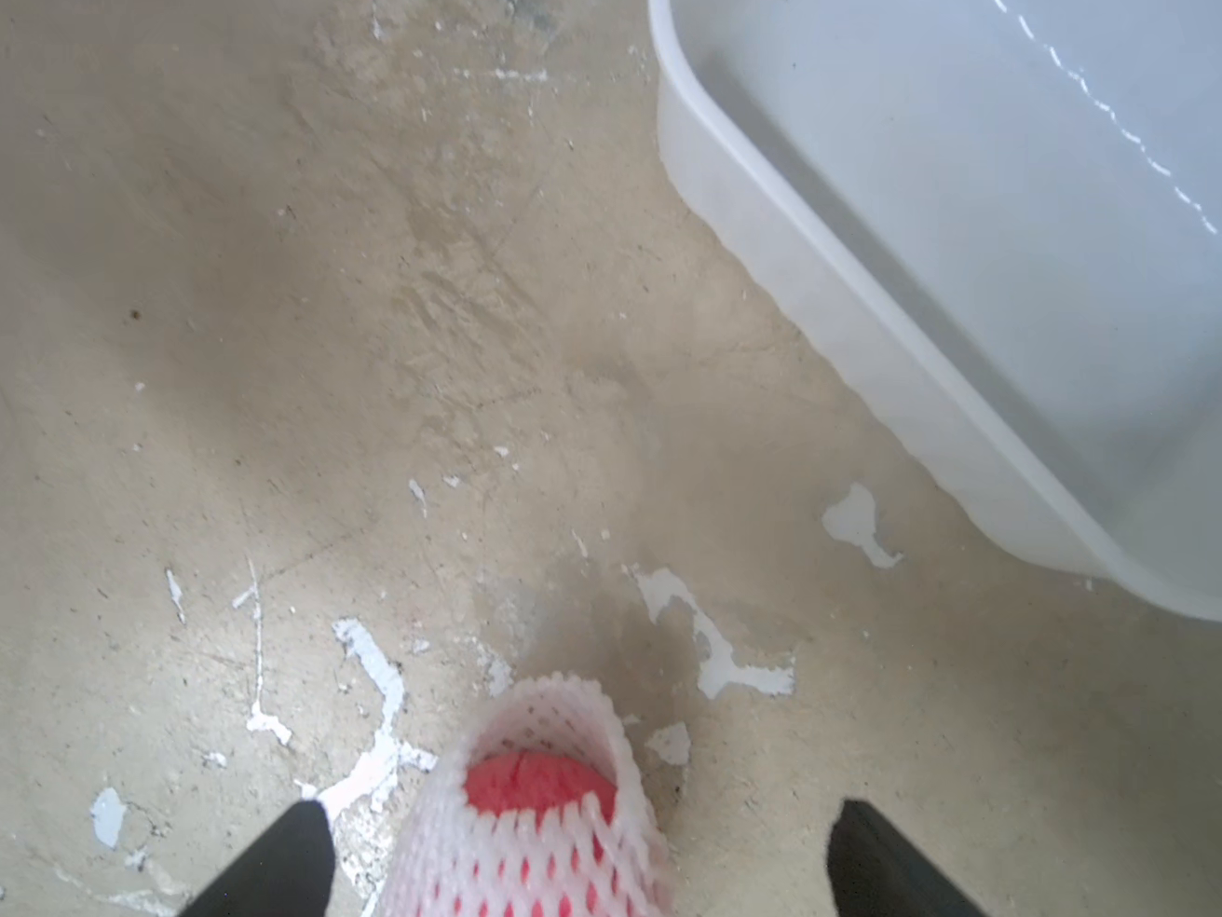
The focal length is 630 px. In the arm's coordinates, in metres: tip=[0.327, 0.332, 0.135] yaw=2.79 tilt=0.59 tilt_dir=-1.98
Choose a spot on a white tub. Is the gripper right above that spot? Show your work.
White tub: pixel (1080, 167)
Spot straight below the gripper: (567, 685)
Error right in the image ≈ 0.187 m
Error up in the image ≈ 0.176 m
Image right, in the arm's axes = (cos(yaw), sin(yaw)) = (cos(2.79), sin(2.79)) = (-0.939, 0.344)
Image up, in the arm's axes = (-sin(yaw), cos(yaw)) = (-0.344, -0.939)
Move = error right · image right + error up · image up = 0.187 · (-0.939, 0.344) + 0.176 · (-0.344, -0.939) = (-0.236, -0.101) m
New position = tip + move = (0.327, 0.332) + (-0.236, -0.101) = (0.091, 0.231) m
Length of the move = √((-0.236)² + (-0.101)²) = 0.257 m
Lined up (within 0.02 m)? 0.257 ≥ 0.02, so no
